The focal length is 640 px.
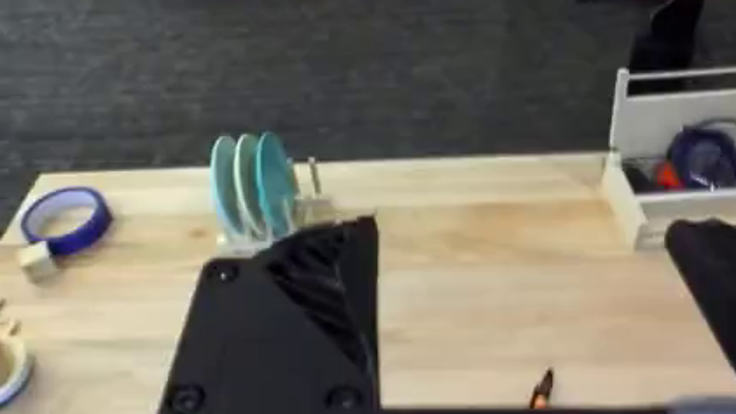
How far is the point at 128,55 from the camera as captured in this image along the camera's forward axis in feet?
9.300

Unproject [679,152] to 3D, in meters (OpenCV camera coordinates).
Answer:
(0.353, -0.062, 0.714)

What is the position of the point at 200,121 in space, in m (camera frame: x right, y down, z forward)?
(-0.643, -0.329, 2.443)

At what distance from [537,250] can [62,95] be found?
2.469 m

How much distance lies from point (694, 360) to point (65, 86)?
269.2 cm

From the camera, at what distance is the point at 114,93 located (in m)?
2.622

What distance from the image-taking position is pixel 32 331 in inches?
26.80

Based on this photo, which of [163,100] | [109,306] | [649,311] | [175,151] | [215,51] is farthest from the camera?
[215,51]

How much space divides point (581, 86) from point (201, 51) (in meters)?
1.624

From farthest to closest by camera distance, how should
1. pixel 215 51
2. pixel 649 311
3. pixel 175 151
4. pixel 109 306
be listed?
1. pixel 215 51
2. pixel 175 151
3. pixel 109 306
4. pixel 649 311

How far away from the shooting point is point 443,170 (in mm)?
816

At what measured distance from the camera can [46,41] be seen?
2980mm

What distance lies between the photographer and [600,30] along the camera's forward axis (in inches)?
106.96

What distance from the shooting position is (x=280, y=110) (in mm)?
2453

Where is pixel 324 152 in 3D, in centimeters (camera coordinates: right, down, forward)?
(-15.4, -19.3, 225.5)

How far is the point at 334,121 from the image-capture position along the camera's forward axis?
2.383 meters

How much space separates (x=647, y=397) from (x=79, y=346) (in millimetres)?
555

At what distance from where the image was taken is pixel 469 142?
224.3 centimetres

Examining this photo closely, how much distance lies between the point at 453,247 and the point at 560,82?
6.337 ft

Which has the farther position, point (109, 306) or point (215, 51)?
point (215, 51)

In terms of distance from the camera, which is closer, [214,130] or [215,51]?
[214,130]

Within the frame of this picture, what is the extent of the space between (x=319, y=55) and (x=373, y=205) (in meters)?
2.069

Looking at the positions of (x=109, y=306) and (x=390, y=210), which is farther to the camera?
(x=390, y=210)
